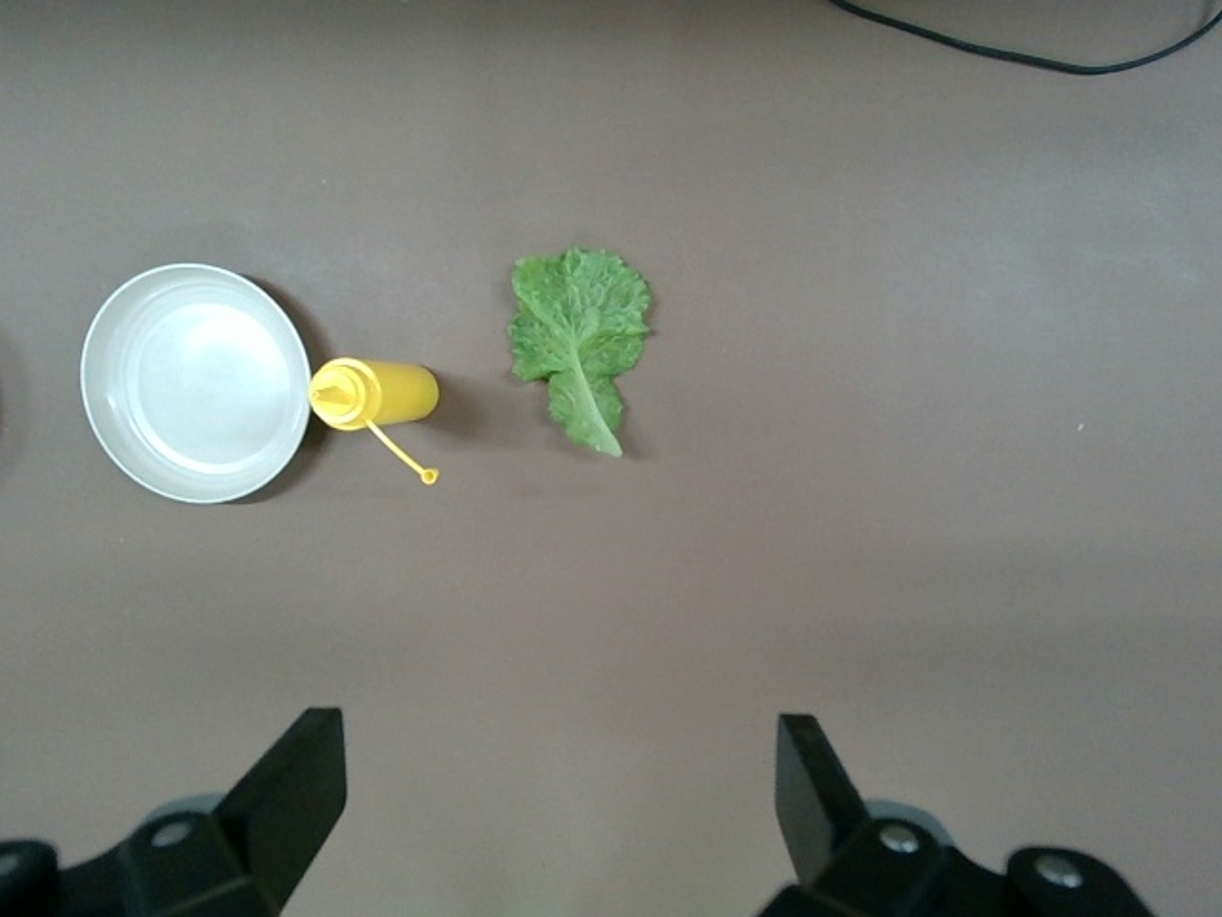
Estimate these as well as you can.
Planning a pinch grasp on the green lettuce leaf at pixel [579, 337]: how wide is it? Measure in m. 0.11 m.
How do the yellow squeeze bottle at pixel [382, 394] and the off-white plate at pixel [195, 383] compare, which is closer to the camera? The yellow squeeze bottle.
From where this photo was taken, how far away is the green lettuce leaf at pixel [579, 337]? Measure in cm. 59 cm.
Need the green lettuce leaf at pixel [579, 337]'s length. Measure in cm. 16 cm.
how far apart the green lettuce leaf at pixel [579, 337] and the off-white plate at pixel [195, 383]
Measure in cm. 34 cm.
